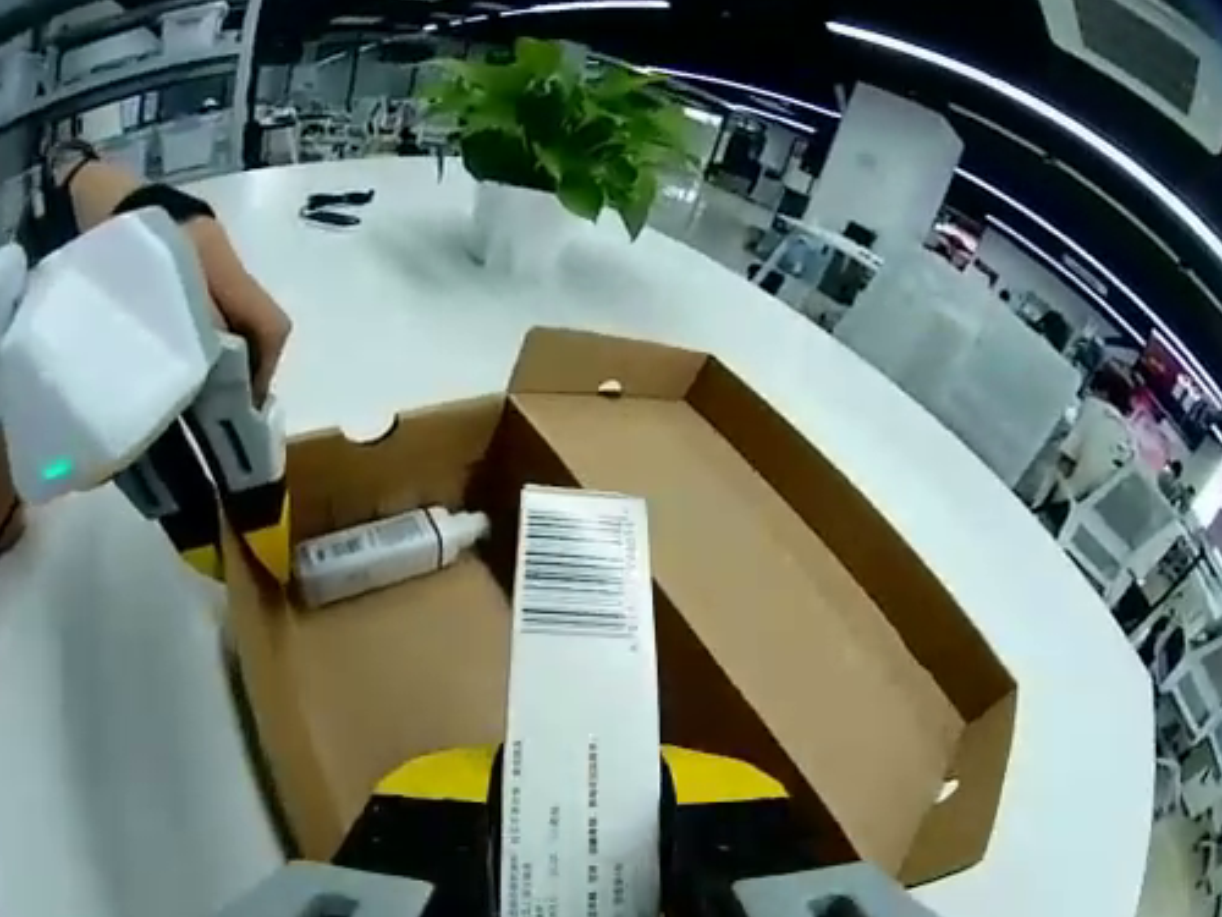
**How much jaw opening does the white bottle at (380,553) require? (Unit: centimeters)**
about 3.4 centimeters

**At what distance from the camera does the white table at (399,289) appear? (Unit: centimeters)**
about 54.6 centimeters

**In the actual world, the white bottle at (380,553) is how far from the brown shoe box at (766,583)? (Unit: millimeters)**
about 193 millimeters

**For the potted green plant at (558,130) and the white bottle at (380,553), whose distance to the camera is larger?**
the potted green plant

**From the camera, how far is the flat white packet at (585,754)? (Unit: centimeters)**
about 8.4 centimeters

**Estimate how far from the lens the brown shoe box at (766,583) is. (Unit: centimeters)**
about 23.1 centimeters

